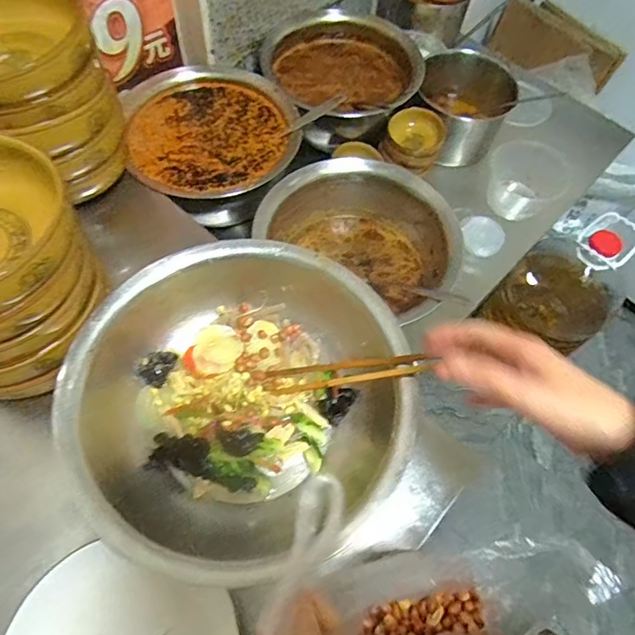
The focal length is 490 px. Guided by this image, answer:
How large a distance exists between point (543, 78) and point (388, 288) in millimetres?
797

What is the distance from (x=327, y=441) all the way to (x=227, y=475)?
11.7 centimetres

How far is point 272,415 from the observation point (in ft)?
1.805

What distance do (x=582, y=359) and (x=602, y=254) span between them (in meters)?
0.569

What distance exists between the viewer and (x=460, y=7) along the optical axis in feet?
3.498

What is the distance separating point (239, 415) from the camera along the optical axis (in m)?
0.539

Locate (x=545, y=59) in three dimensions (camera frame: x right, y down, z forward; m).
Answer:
(0.562, -0.637, 1.199)

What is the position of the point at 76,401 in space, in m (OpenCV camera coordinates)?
(-0.234, 0.081, 0.472)

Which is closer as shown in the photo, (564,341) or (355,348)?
(355,348)

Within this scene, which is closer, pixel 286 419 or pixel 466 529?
pixel 286 419

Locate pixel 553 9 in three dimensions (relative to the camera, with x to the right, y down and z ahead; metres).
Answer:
(0.550, -0.719, 1.135)

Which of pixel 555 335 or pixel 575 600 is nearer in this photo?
pixel 575 600

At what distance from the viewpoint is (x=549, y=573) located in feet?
3.886

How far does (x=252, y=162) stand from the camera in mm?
776

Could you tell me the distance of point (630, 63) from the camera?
1156 millimetres

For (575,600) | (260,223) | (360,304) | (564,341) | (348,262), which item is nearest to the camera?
(360,304)

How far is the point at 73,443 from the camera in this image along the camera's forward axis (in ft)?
1.487

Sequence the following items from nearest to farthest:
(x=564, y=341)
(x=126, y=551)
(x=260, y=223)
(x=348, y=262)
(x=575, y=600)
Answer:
(x=126, y=551)
(x=260, y=223)
(x=348, y=262)
(x=575, y=600)
(x=564, y=341)

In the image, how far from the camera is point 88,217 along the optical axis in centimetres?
70.1

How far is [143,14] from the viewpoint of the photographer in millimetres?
768

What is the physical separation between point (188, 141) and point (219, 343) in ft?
1.296

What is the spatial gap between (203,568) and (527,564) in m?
1.094

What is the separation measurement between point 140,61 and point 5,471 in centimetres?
66.4
